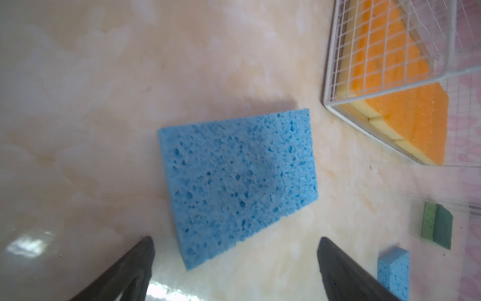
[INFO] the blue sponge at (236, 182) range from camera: 11 cm
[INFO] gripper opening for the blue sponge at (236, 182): 7 cm
